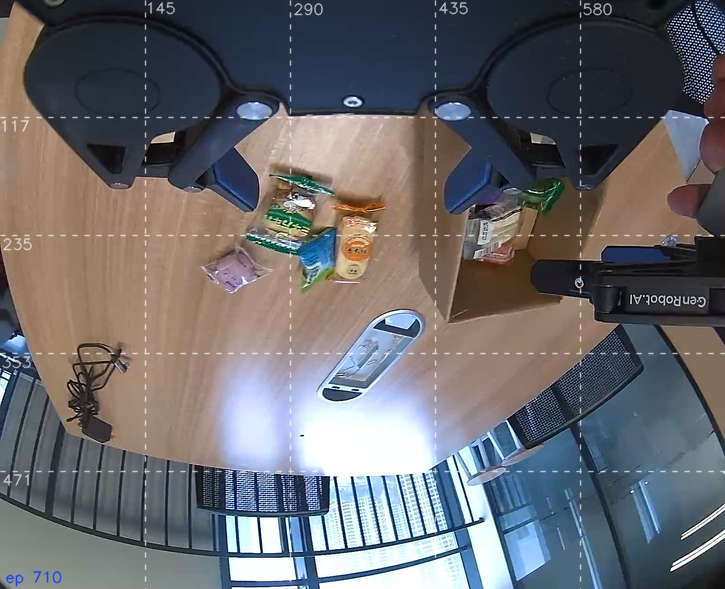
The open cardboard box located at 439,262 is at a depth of 313mm.
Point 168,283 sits 362mm from the camera.
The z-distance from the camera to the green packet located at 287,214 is 309mm.
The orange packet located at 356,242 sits 341mm from the camera.
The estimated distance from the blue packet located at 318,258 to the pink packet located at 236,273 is 89mm.
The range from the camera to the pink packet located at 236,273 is 341mm.
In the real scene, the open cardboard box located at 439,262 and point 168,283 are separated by 306mm, point to point.
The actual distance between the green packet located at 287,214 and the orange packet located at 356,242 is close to 76mm.
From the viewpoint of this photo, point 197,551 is 1076mm away.
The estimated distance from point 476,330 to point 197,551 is 1556mm.
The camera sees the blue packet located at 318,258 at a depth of 341mm.
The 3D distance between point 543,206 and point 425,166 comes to 151mm.
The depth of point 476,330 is 529mm.
